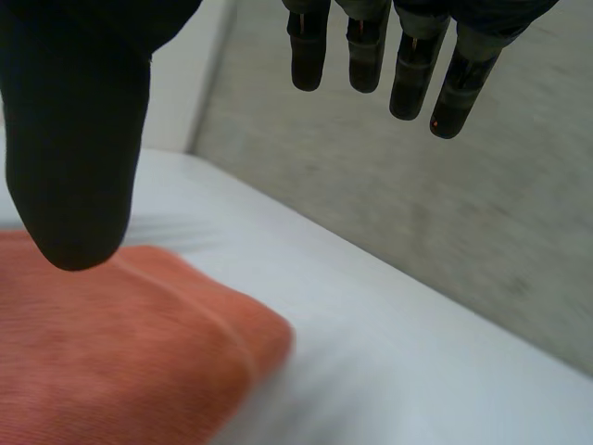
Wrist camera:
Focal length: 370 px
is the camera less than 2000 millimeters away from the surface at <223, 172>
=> yes
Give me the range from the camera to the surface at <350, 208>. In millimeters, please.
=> 724 millimeters
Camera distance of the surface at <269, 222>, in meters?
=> 0.602 meters
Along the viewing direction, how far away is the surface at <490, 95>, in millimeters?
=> 578 millimeters
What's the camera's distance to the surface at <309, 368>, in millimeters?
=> 302 millimeters
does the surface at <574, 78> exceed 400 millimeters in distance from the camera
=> yes
